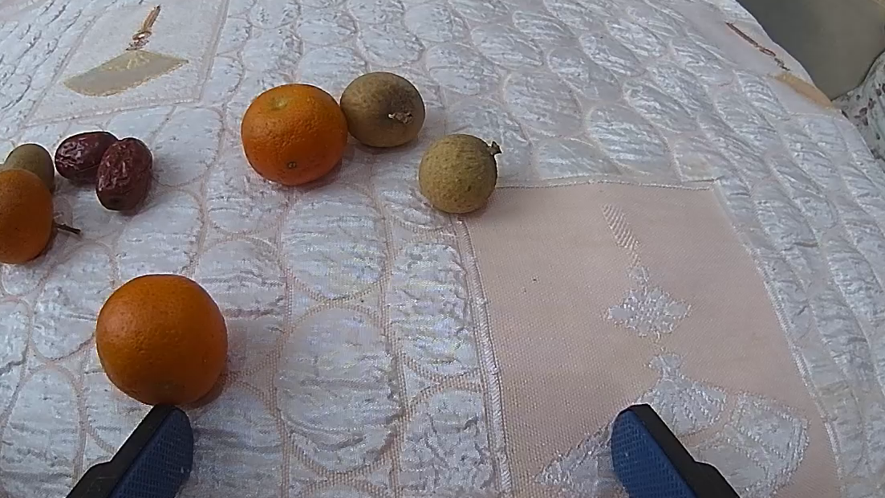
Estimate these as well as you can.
Q: From the camera's view, can you rule out the orange at (295, 127) being to the left of the round brown fruit at (456, 170)?
[A] yes
[B] no
A: [B]
Q: Would a block dropped immediately to the image-left of the round brown fruit at (456, 170) crowd the space between the round brown fruit at (456, 170) and the orange at (295, 127)?
[A] no
[B] yes
A: [B]
